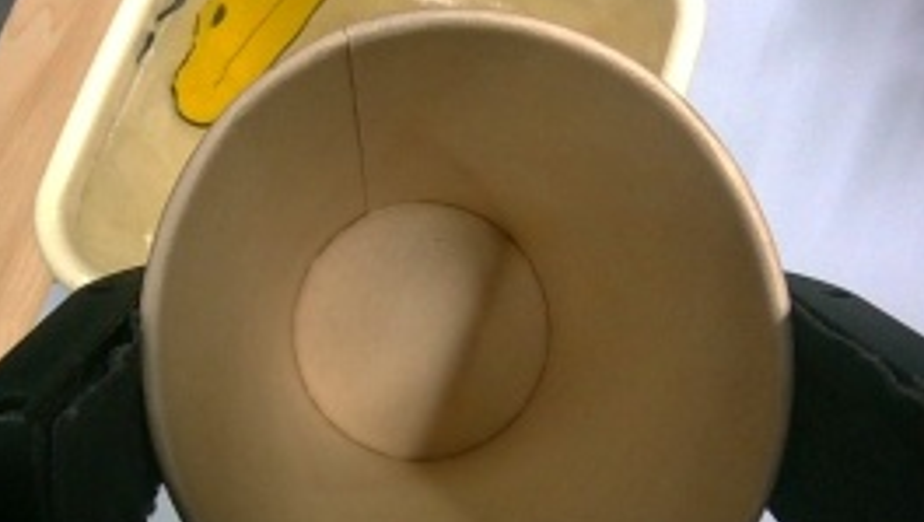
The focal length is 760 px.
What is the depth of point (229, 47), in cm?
28.3
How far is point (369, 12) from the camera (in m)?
0.29
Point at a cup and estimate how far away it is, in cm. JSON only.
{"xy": [467, 394], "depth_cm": 15.7}
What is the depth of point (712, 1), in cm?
36.2
